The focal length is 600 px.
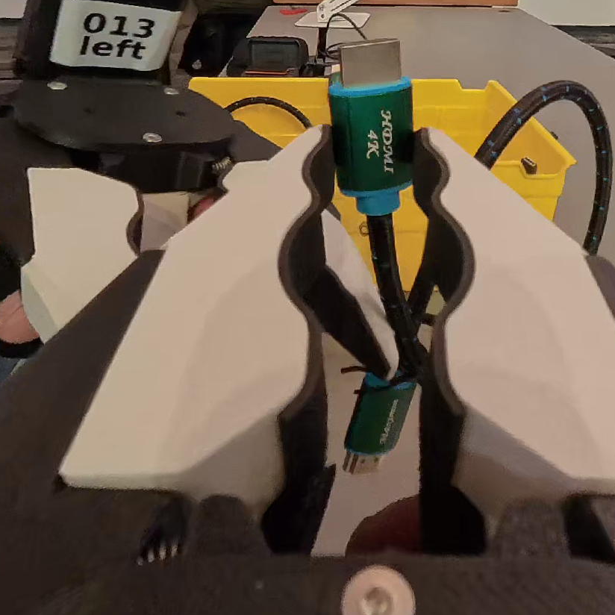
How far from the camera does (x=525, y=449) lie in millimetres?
68

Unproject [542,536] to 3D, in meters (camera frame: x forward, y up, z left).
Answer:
(0.061, -0.021, -0.023)

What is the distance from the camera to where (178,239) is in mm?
98

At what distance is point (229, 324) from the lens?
85 mm

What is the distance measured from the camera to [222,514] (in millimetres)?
66

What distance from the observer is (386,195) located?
140mm

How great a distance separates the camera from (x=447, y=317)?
8.2 centimetres

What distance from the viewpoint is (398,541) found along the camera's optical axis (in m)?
0.271

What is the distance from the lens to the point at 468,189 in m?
0.104

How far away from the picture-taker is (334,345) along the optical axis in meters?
0.378
